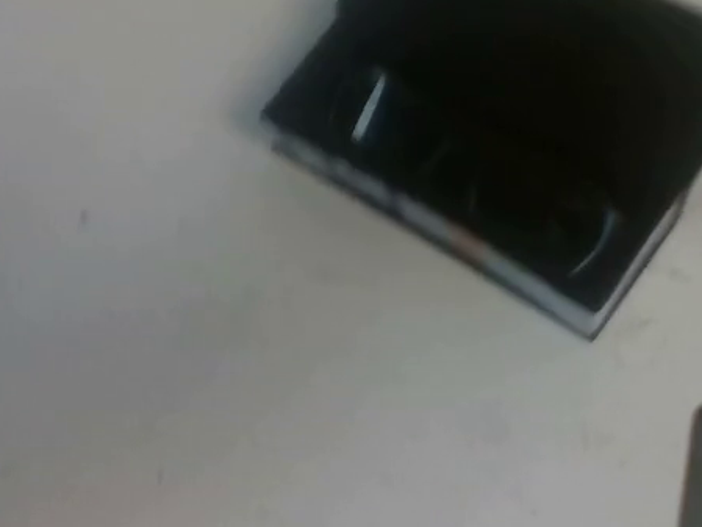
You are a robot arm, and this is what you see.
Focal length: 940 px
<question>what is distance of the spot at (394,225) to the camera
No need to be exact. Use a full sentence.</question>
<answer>The camera sees the spot at (394,225) at a depth of 40 cm.</answer>
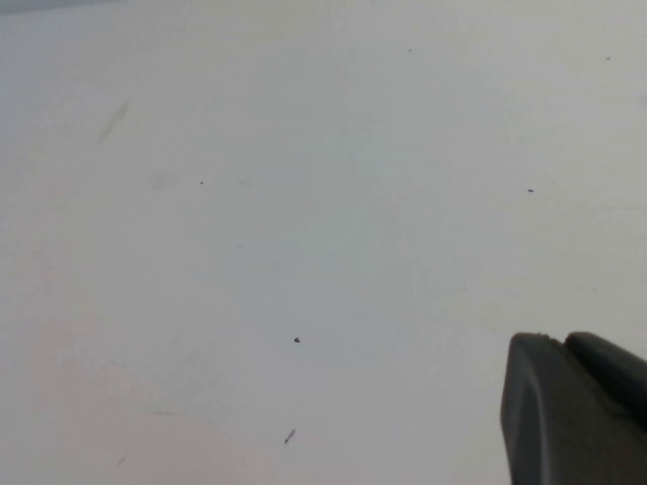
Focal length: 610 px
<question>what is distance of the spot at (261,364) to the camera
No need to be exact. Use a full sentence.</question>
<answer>The camera sees the spot at (261,364) at a depth of 29 cm.</answer>
